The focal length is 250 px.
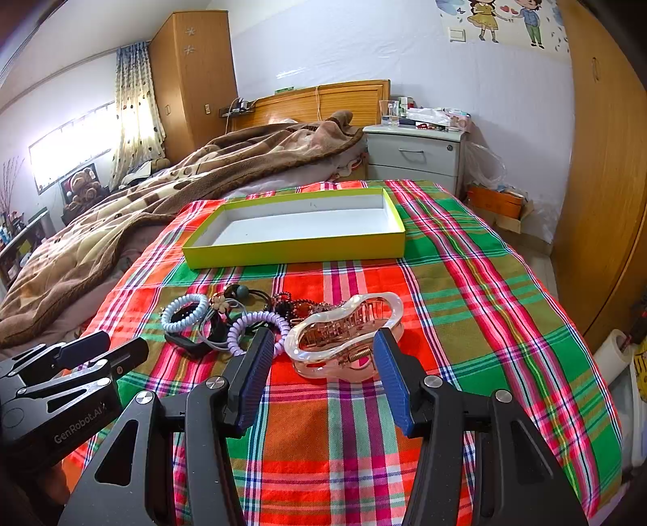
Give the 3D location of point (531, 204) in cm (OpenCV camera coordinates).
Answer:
(103.1, -32.8, 86.8)

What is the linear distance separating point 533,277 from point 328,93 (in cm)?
152.3

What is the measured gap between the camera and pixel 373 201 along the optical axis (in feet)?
1.252

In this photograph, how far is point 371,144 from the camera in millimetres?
920

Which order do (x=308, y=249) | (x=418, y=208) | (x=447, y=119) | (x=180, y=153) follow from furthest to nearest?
(x=180, y=153) > (x=447, y=119) > (x=418, y=208) > (x=308, y=249)

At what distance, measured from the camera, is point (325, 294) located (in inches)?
9.51

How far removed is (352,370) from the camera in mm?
161

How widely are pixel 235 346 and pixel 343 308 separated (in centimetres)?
9.1

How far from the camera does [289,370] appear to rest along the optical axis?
174 millimetres

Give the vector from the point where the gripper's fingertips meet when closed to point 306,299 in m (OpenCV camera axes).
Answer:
(-0.015, -0.011, 0.098)

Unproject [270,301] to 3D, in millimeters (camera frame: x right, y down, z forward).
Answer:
(-48, 28, 231)

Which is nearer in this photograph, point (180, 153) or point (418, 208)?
point (418, 208)

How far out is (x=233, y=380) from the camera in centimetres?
7.7

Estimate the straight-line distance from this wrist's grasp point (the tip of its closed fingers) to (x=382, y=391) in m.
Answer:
0.067

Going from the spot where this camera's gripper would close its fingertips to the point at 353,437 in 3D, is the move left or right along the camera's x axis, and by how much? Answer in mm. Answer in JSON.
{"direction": "right", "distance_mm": 19}

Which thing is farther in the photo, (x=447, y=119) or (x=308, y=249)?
(x=447, y=119)

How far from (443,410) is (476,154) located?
125.2 centimetres

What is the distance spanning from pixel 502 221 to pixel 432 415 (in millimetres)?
1225

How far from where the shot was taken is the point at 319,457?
4.71 inches

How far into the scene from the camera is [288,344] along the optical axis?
0.164 m

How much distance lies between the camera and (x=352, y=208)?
39.0cm

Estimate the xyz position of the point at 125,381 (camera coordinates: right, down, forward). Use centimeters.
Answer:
(-18.2, 10.2, 16.1)

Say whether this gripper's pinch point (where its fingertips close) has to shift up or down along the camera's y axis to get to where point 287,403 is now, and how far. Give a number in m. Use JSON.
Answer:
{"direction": "down", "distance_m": 0.053}

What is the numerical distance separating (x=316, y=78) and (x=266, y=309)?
175.3 centimetres

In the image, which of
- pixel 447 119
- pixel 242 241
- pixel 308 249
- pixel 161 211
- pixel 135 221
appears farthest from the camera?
pixel 447 119

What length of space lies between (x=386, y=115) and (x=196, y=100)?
1654 mm

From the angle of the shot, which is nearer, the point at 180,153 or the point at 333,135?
the point at 333,135
